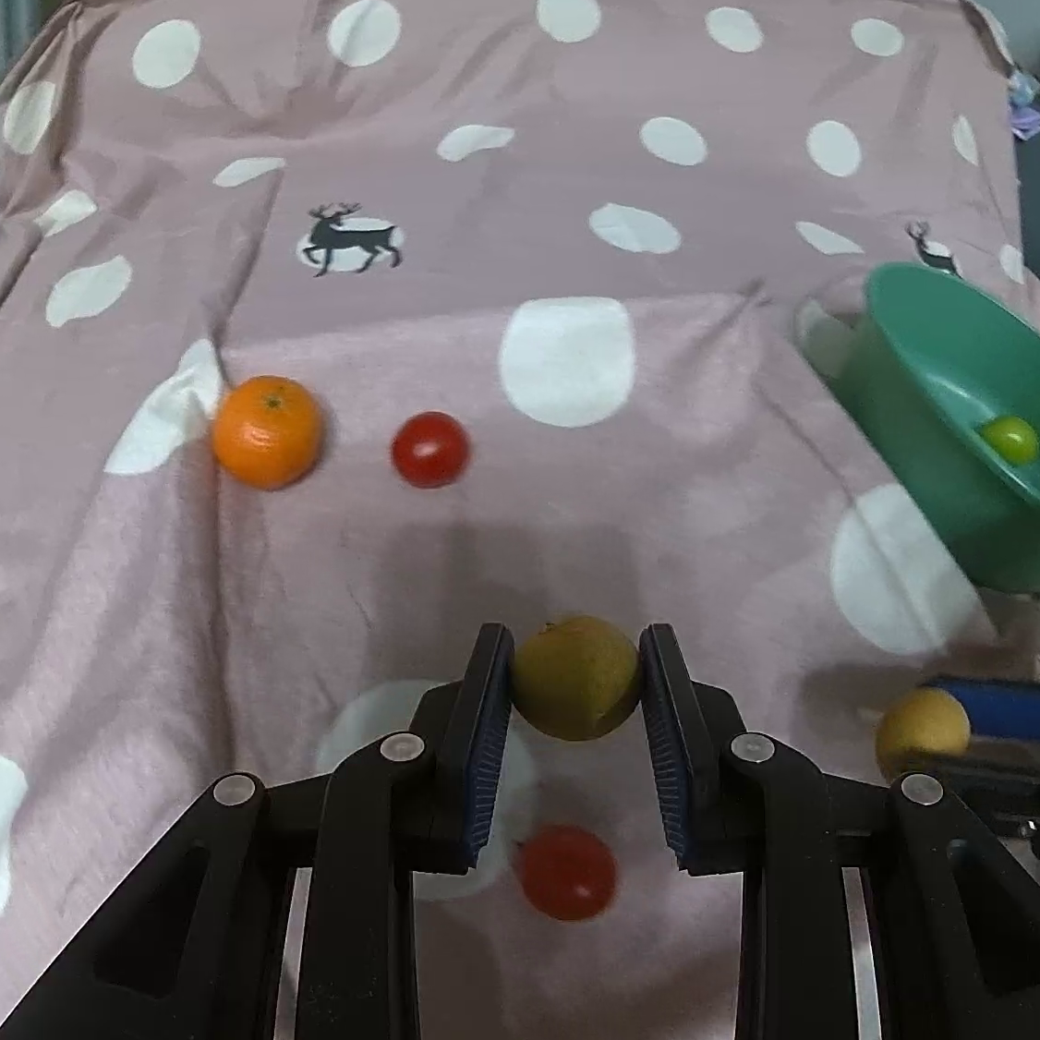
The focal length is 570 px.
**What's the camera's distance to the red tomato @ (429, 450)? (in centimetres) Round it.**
Roughly 21 cm from the viewpoint.

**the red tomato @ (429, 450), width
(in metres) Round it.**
Around 0.03 m across.

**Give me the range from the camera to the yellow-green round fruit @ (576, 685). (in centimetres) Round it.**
Its depth is about 10 cm.

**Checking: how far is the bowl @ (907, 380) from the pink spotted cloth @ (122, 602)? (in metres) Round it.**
They're about 0.31 m apart.

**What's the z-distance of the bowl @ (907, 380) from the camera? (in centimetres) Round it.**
Close to 21 cm.

